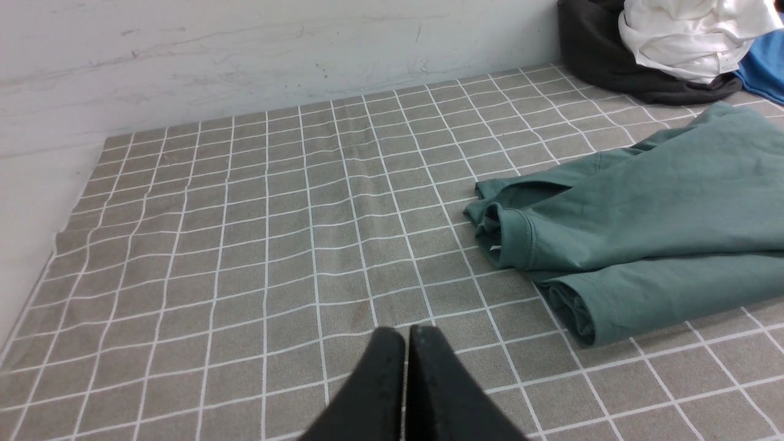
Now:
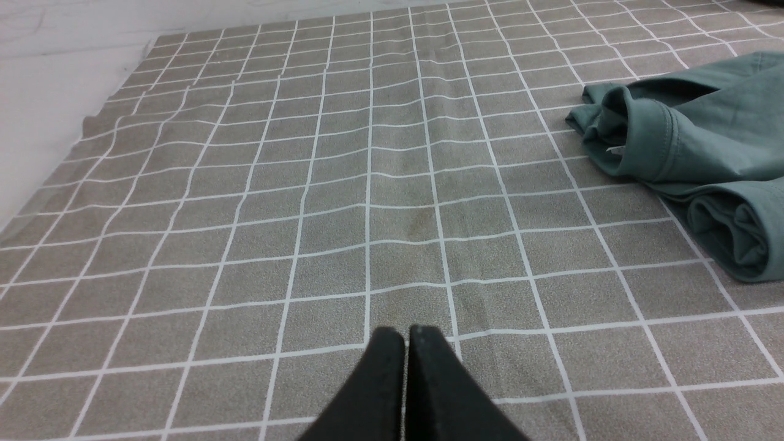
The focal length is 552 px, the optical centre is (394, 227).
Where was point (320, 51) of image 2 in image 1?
[258, 150]
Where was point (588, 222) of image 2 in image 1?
[482, 304]
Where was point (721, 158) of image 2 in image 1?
[566, 256]
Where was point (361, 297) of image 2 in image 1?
[321, 386]
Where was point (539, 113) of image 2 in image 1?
[443, 207]
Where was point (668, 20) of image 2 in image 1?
[540, 109]
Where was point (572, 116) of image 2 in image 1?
[467, 211]
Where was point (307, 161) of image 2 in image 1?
[263, 264]
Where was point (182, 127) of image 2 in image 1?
[149, 239]
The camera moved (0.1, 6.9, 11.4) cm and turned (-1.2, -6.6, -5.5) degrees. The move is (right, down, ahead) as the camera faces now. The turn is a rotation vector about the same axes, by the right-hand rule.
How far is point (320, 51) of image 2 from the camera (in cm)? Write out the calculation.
Same point in image 1: (258, 150)
Lens distortion: small
Without the rotation = (258, 150) rotated by (1.2, 6.6, 5.5) degrees = (332, 130)
Parallax in y = 130 - 51 = 79 px
Pixels from centre = 130 - 227 = -97 px
Depth = (focal length * move down - pixels from centre * move ahead) / parallax = (552 * 6.9 - (-97) * 11.4) / 79 = (3808.8 - (-1105.8)) / 79 = 4914.6 / 79 = 62.2 cm
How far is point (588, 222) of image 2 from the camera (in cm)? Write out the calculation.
Same point in image 1: (482, 304)
Lens distortion: small
Without the rotation = (482, 304) rotated by (1.2, 6.6, 5.5) degrees = (541, 305)
Parallax in y = 305 - 222 = 83 px
Pixels from centre = 305 - 227 = 78 px
Depth = (focal length * move down - pixels from centre * move ahead) / parallax = (552 * 6.9 - 78 * 11.4) / 83 = (3808.8 - 889.2) / 83 = 2919.6 / 83 = 35.2 cm
